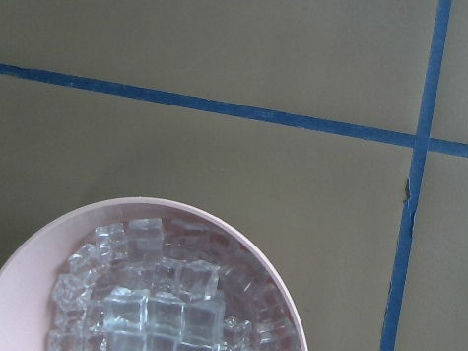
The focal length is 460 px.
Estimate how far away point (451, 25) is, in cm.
35.9
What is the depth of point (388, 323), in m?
0.34
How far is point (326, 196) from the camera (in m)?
0.35
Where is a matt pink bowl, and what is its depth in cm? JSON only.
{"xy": [18, 308], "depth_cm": 29.1}
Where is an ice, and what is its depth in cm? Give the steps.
Location: (202, 315)
Edge pixels: (184, 320), (222, 322)
Size in the image = √((222 − 184)² + (322 − 320)²) = 38 px
Physical size ≈ 2.5 cm
Depth = focal length × physical size / size in the image = 460 × 2.5 / 38 = 30.3 cm
